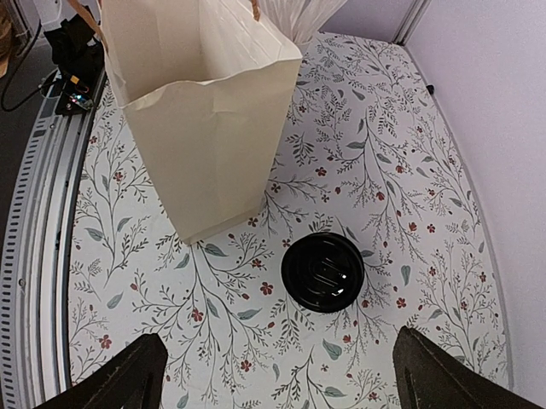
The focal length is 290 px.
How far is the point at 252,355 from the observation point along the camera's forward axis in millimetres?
328

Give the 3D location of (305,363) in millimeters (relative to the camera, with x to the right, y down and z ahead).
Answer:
(40, 207, 333)

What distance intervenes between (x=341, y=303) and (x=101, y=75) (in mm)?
573

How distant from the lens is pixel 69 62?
382 mm

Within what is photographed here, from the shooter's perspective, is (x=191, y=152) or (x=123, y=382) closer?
(x=123, y=382)

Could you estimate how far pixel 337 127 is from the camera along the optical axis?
49.0cm

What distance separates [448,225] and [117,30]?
0.546 meters

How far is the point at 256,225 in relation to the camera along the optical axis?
39.7 cm

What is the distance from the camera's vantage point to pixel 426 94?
58.1 cm

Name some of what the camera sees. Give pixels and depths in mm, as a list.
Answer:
- black lid (323, 271): 311 mm

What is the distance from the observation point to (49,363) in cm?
27.0

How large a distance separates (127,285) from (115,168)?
0.178 m

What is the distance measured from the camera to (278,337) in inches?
13.45

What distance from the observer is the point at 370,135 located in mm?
496

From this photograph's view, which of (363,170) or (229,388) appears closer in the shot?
(229,388)

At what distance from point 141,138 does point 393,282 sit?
14.95 inches

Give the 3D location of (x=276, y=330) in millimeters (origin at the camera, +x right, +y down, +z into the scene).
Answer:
(3, 162, 345)
